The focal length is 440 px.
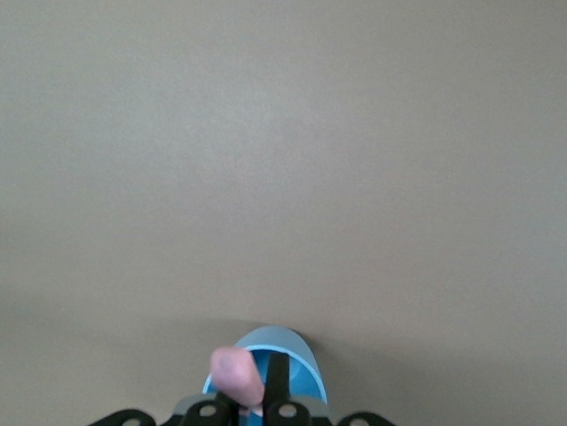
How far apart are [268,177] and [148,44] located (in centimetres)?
15.5

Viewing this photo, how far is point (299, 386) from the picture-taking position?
12.69 inches

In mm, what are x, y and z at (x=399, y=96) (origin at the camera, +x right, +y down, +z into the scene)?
(98, -98, 368)

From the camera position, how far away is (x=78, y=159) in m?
0.38

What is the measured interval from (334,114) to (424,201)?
10.5 centimetres

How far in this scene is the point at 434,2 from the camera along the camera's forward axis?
0.37m

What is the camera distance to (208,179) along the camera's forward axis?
0.37 metres

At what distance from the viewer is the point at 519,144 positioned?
363 millimetres

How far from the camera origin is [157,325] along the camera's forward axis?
14.68 inches

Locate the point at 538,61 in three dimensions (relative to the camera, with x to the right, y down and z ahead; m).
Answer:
(0.216, -0.129, 0.363)

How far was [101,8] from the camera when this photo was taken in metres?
0.38

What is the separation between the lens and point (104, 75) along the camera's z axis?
37.7 centimetres

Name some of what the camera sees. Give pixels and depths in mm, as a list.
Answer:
- pale pink chopstick [236, 378]: 136 mm

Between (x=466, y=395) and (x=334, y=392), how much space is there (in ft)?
0.37

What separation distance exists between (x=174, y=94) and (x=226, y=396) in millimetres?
303
